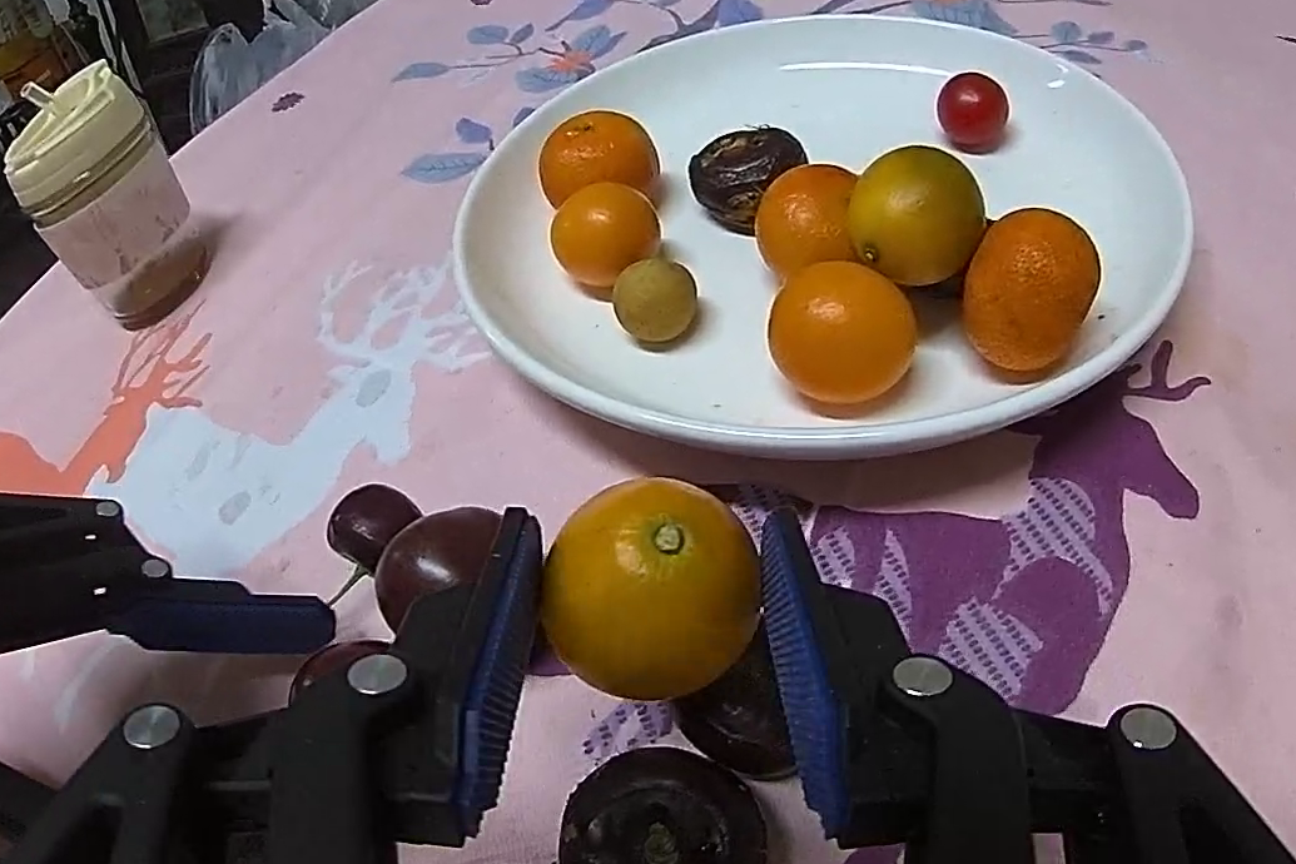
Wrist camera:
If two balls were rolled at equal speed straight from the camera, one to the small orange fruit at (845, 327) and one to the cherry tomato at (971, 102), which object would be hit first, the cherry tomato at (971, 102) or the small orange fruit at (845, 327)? The small orange fruit
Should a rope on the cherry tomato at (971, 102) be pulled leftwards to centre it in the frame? Yes
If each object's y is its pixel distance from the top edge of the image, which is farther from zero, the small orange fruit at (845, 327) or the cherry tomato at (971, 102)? The small orange fruit
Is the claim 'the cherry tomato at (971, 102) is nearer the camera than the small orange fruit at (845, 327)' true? No
